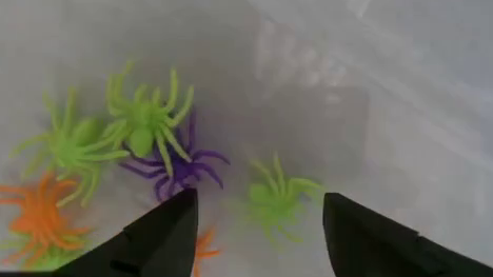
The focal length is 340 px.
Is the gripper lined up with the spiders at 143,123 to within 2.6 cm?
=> no
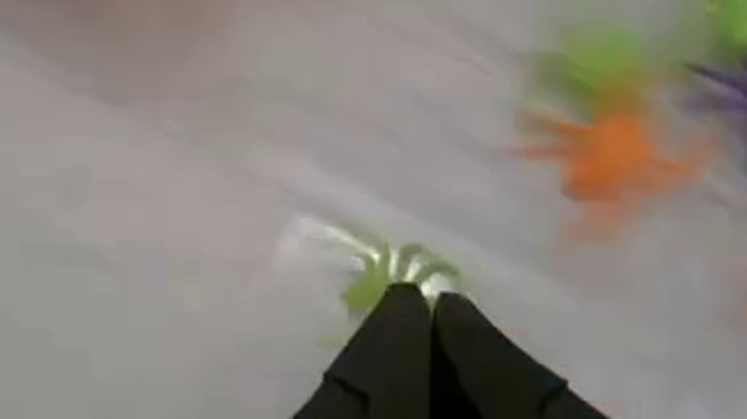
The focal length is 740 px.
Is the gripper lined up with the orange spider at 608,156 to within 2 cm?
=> no
